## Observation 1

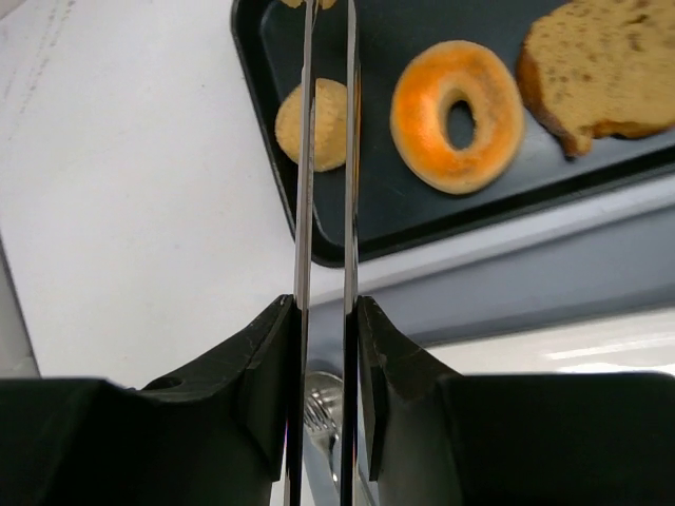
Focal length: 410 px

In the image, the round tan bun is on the right.
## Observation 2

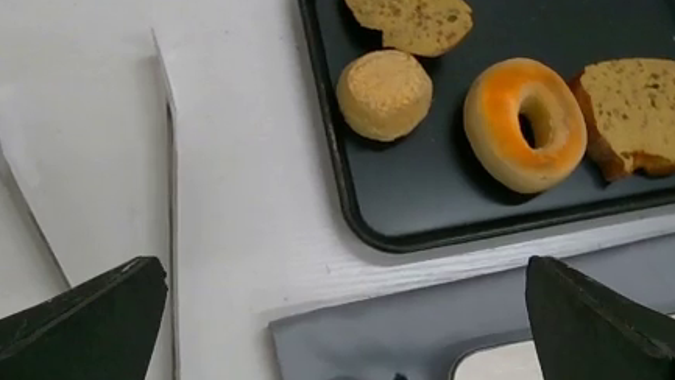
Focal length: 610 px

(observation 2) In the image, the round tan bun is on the right.
